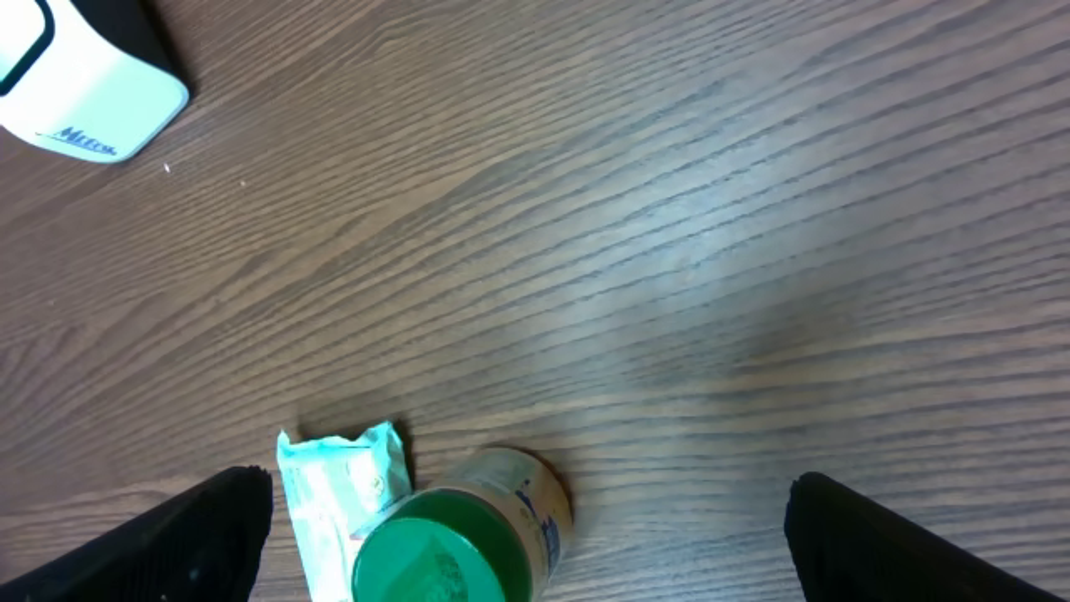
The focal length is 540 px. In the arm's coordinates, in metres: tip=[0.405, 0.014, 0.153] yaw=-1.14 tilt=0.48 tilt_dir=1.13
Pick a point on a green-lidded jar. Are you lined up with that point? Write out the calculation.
Green-lidded jar: pixel (443, 544)
Going straight down, the gripper lands at: (644, 354)
Error right in the picture ≈ -0.059 m
Error up in the picture ≈ -0.058 m
Picture right, in the arm's axes = (cos(yaw), sin(yaw)) = (cos(-1.14), sin(-1.14)) = (0.418, -0.909)
Picture up, in the arm's axes = (-sin(yaw), cos(yaw)) = (0.909, 0.418)
Move = error right × picture right + error up × picture up = -0.059 × (0.418, -0.909) + (-0.058) × (0.909, 0.418) = (-0.077, 0.029) m
New position = tip + move = (0.405, 0.014) + (-0.077, 0.029) = (0.328, 0.043) m
Distance to move = √((-0.077)² + 0.029²) = 0.082 m
Lined up (within 0.02 m)? 0.082 ≥ 0.02, so no
